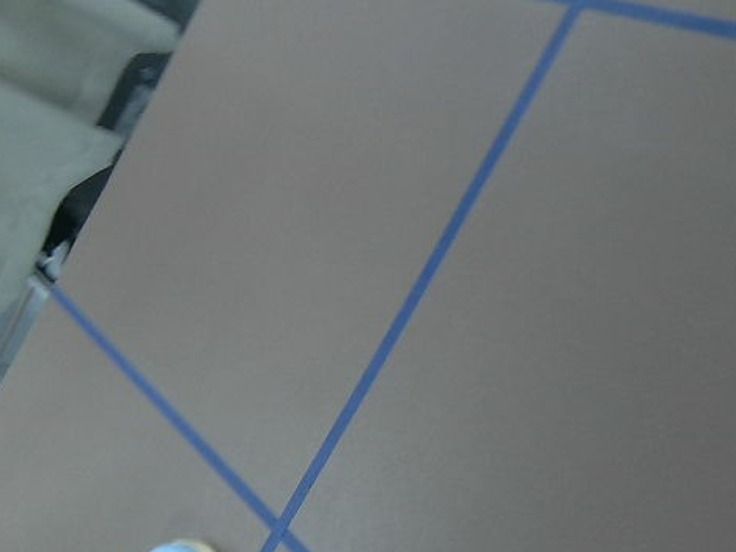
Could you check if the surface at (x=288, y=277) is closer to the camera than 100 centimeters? yes
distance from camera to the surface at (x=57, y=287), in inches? 30.4 inches
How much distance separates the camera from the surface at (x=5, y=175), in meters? 1.112 meters
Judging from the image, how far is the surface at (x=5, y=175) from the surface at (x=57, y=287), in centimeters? 43.3 centimeters
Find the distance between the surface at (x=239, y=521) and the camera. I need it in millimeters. 512 millimeters
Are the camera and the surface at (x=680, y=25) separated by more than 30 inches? no
